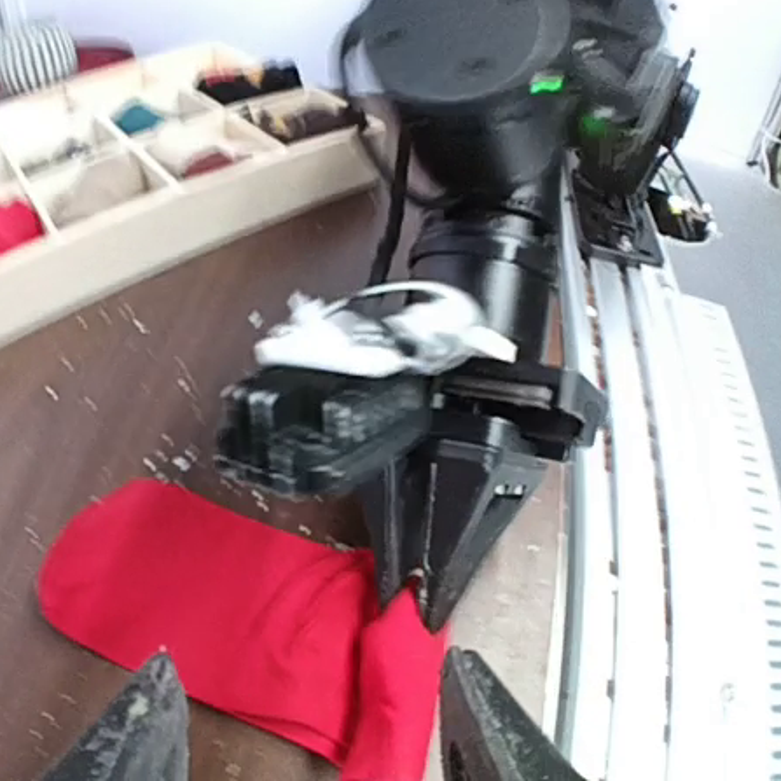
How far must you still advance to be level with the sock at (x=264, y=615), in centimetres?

9.6 cm

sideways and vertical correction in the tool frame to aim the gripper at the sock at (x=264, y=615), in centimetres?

1.9 cm left, then 9.0 cm down

